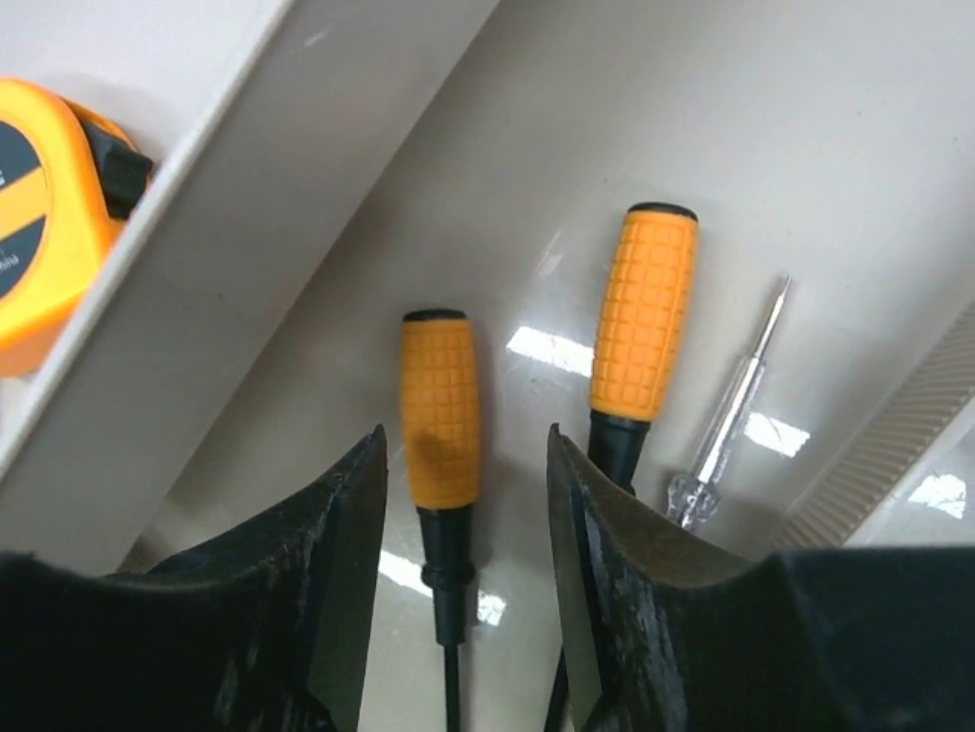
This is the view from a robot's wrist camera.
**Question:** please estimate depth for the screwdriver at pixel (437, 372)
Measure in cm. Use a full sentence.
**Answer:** In this image, the depth of the screwdriver at pixel (437, 372) is roughly 16.1 centimeters.

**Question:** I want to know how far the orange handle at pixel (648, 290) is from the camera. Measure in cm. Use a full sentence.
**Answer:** Relative to the camera, the orange handle at pixel (648, 290) sits at a depth of 14.9 centimeters.

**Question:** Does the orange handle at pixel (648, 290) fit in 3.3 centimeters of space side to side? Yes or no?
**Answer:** yes

